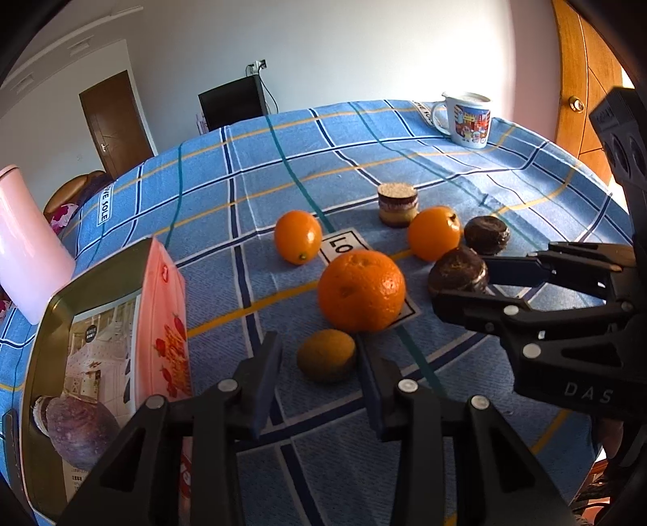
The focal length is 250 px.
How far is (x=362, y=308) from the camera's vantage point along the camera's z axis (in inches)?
4.45

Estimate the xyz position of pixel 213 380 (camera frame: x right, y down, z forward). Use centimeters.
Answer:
(-5.7, 5.7, 12.0)

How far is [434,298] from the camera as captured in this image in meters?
0.123

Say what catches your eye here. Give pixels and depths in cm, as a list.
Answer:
- small yellow-brown fruit (326,355): 10.2 cm
- large orange (361,290): 11.3 cm
- open pink tin (162,332): 11.2 cm
- blue checked cloth (283,170): 30.0 cm

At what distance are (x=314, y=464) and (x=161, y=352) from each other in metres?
0.091

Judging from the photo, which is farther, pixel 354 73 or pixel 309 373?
pixel 354 73

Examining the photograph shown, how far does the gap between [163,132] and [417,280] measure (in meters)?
3.897

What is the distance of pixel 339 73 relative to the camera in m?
0.989

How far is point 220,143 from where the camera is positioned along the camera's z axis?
327mm

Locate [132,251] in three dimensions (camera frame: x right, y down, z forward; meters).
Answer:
(-0.142, -0.019, 0.152)

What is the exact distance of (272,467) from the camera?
0.283 ft

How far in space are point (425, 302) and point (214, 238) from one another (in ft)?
0.598

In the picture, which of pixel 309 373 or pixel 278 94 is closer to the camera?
pixel 309 373

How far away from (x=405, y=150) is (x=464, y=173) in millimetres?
101

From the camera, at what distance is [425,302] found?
0.458 feet

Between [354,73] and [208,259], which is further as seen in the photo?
[354,73]

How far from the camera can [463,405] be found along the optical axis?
0.064 m

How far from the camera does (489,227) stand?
14.8cm
